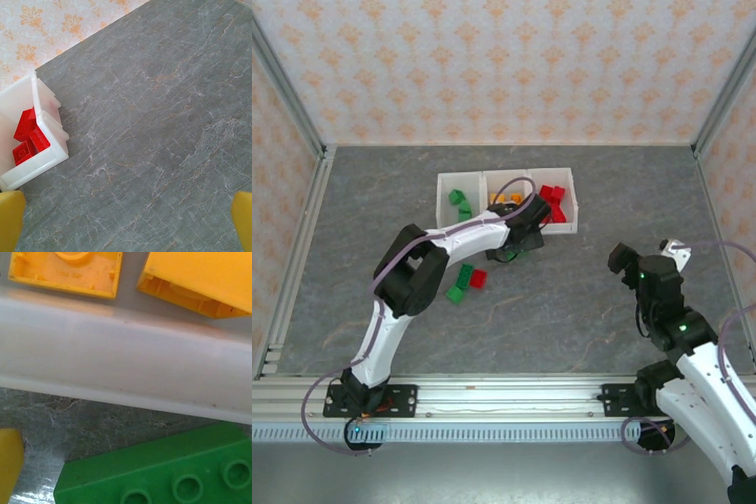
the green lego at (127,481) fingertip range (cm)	1.5
